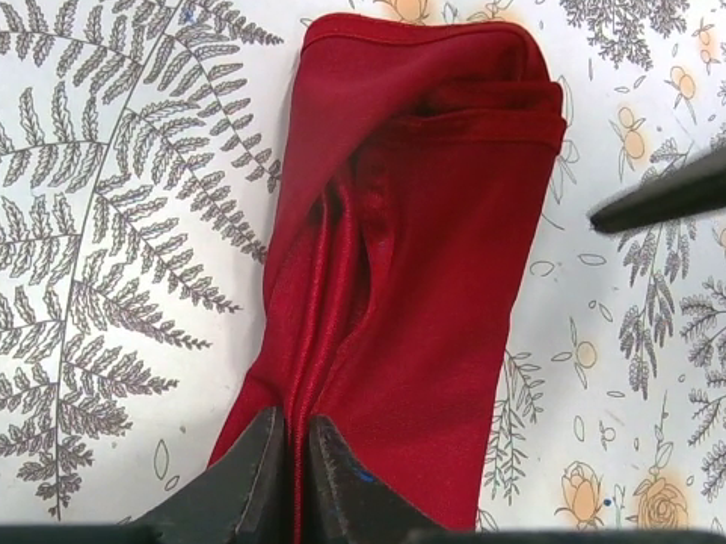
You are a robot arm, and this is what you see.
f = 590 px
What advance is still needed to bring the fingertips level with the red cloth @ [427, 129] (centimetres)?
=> 7.7
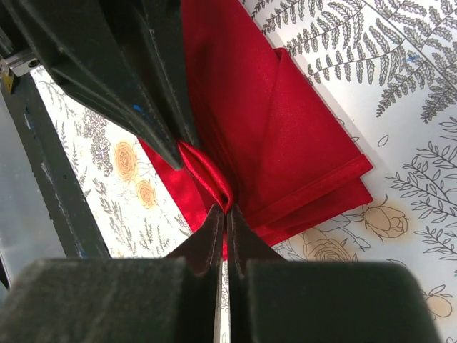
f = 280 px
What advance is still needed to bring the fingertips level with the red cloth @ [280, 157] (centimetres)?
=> 2.6
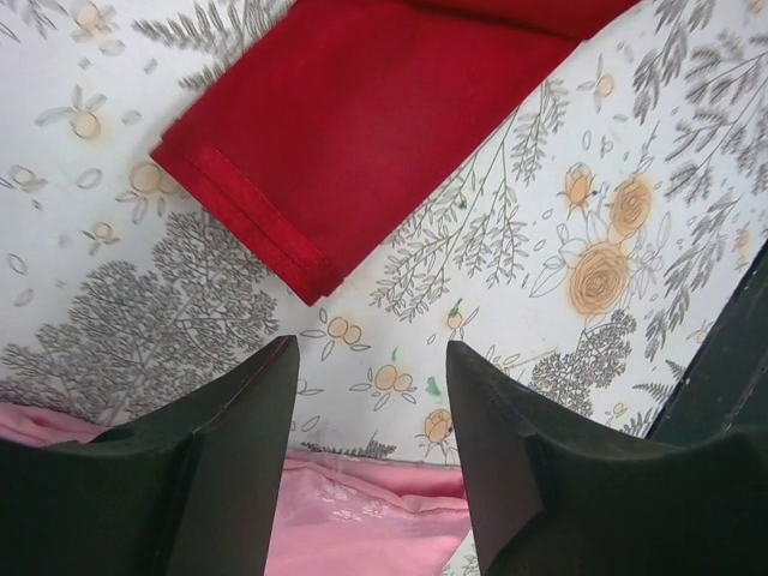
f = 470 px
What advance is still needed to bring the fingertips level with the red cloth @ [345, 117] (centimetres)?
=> 7.4
